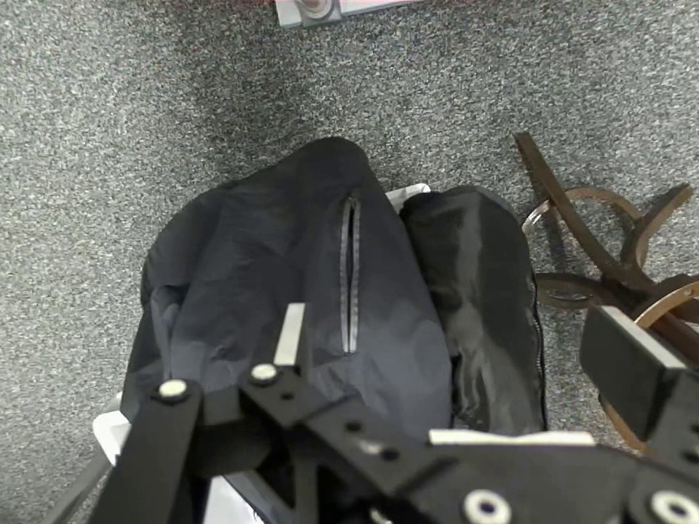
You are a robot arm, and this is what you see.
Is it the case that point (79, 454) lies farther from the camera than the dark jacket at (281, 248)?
Yes
